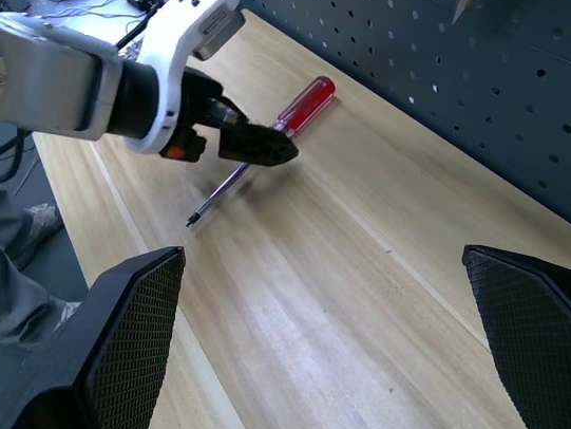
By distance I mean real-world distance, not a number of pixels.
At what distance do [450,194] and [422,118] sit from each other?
7.8 centimetres

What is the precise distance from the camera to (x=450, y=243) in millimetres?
271

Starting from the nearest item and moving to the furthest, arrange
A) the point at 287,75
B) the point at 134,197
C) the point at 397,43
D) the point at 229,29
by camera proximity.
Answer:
the point at 229,29 → the point at 397,43 → the point at 134,197 → the point at 287,75

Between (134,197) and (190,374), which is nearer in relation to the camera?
(190,374)

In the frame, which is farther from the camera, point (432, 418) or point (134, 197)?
point (134, 197)

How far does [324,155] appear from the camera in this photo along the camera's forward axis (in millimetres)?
343

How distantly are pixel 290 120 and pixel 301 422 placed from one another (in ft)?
0.763

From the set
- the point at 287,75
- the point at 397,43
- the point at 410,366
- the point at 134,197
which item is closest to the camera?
the point at 410,366

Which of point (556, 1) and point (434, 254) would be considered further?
point (434, 254)

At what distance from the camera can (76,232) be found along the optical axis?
353 mm

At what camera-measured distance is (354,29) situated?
349 millimetres

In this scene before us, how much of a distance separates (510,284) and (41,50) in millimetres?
229

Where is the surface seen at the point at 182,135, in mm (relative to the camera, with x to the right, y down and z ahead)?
(-69, -52, 277)

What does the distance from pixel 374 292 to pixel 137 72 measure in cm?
20.0

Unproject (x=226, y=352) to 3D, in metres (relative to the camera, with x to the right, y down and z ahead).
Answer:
(-0.038, 0.088, 0.263)

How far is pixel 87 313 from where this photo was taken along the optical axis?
2.69 inches

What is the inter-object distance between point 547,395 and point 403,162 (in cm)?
26.0

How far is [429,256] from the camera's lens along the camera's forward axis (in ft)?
0.885

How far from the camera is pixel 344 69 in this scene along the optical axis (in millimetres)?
397

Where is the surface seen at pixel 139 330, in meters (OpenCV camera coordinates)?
(-0.026, 0.021, 0.073)

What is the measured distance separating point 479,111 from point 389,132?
0.076 meters

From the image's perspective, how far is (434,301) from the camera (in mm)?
252

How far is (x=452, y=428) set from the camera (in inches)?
8.35
